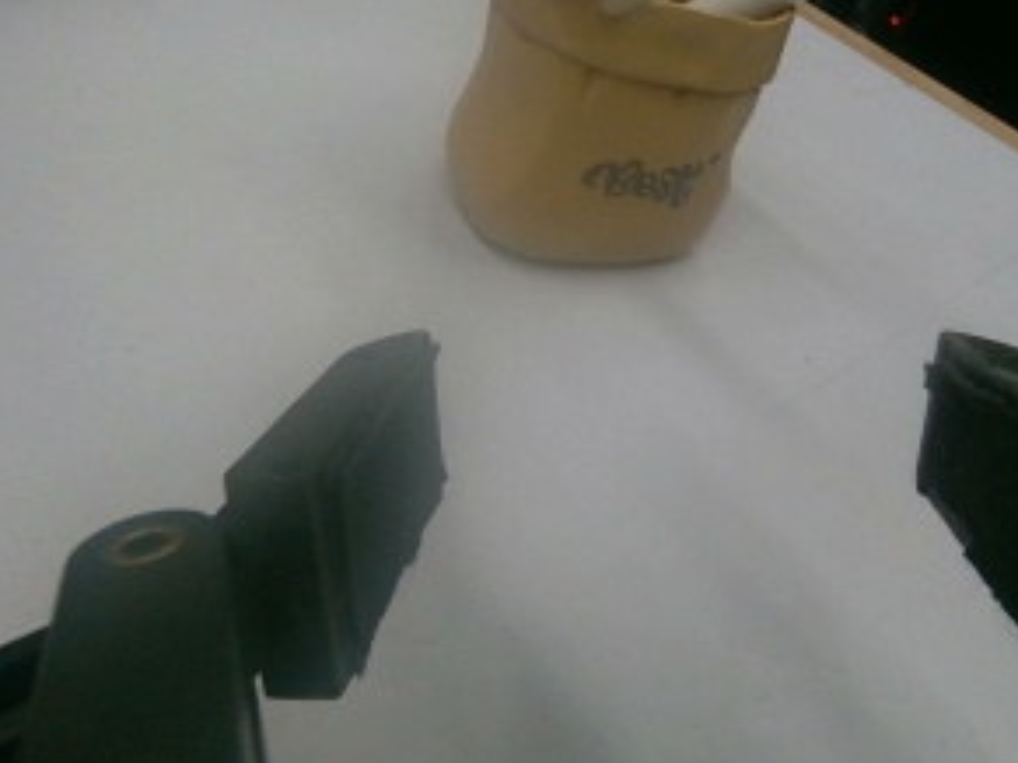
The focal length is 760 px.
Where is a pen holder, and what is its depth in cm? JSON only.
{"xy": [603, 106], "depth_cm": 18.7}
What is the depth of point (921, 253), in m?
0.29
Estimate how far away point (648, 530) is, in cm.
16.5
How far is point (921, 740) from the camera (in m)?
0.15
